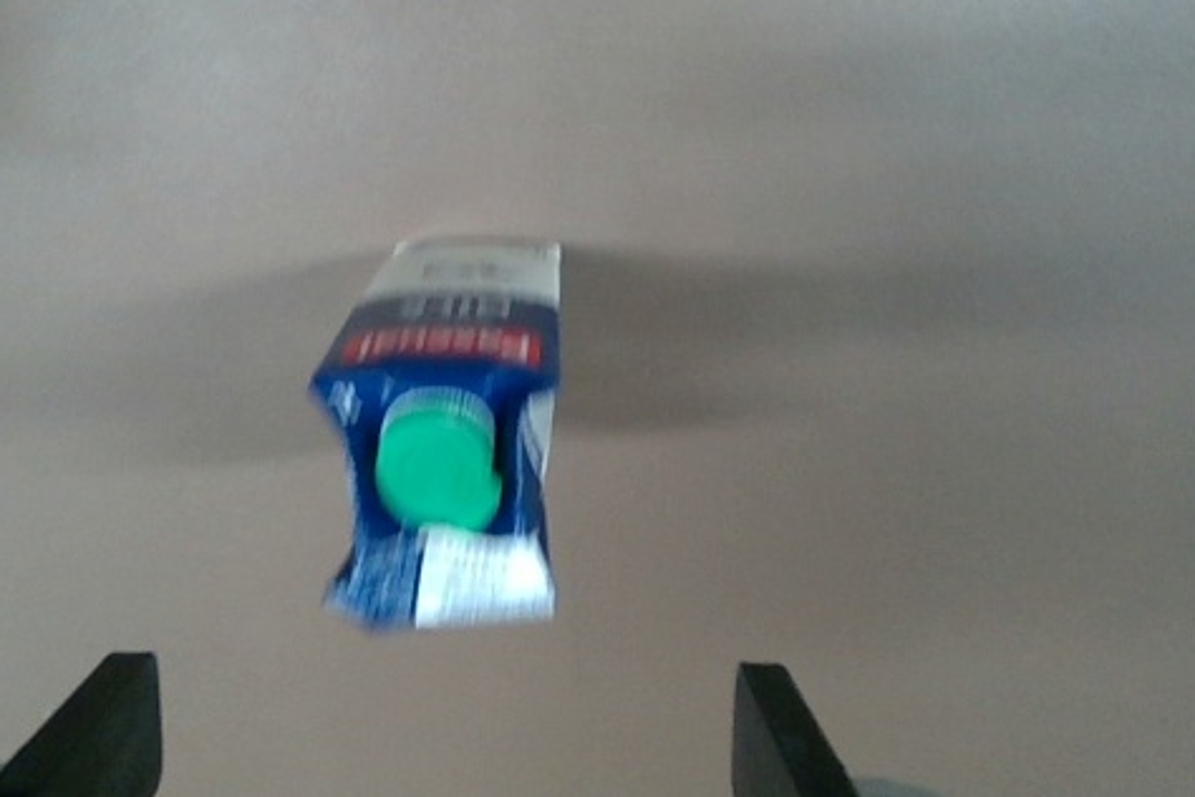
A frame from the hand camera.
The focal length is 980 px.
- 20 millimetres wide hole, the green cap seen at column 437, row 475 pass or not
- No
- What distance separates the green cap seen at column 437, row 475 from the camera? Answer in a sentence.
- Its depth is about 257 millimetres.
